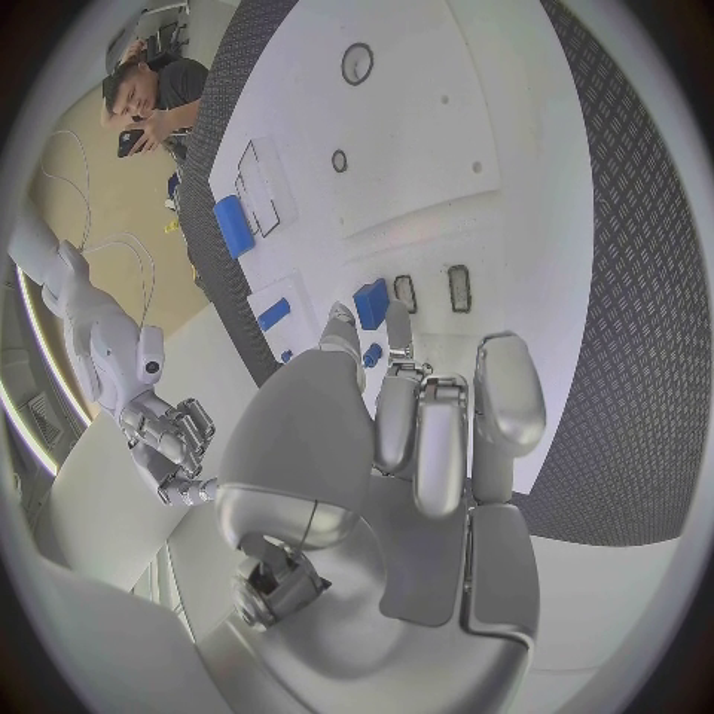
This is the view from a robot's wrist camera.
(1) How far do you reckon the point at (x=211, y=255) is from the block at (x=369, y=305) (mm)?
Solution: 433
(2) The block at (x=369, y=305) — depth (mm)?
Solution: 124
(3) Does the camera see the point at (x=206, y=223) at a greater distance than the point at (x=368, y=252)? Return a boolean.
Solution: true
(4) The point at (x=387, y=281) and the point at (x=396, y=164): which is further from the camera?
Solution: point at (x=387, y=281)
(5) Say which is more distant from the camera: the point at (x=208, y=344) or the point at (x=424, y=311).
Solution: point at (x=208, y=344)
(6) Estimate depth: the point at (x=211, y=255). Use mm.
Solution: 352
